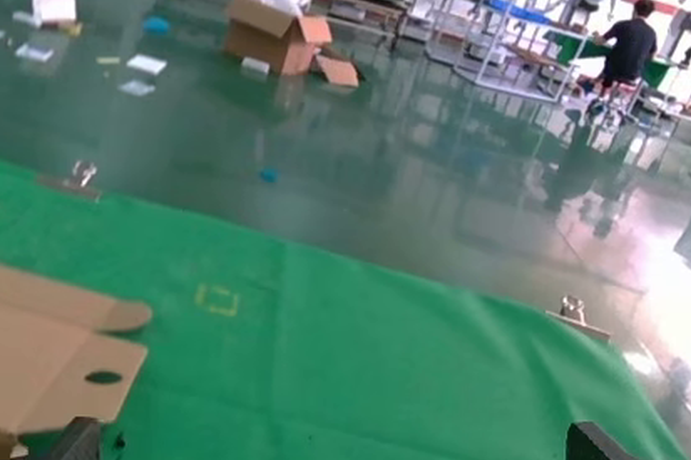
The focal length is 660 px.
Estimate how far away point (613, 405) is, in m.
0.617
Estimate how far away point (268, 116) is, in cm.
409.4
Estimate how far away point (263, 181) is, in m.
3.209
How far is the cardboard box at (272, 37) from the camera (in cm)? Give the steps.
Physical size ≈ 62.8 cm
Edges: (230, 24), (314, 50)
Size in the image = √((314 - 230)² + (50 - 24)²) = 88 px
Distance = focal length · physical size / size in the image = 660 · 62.8 / 88 = 471.0 cm
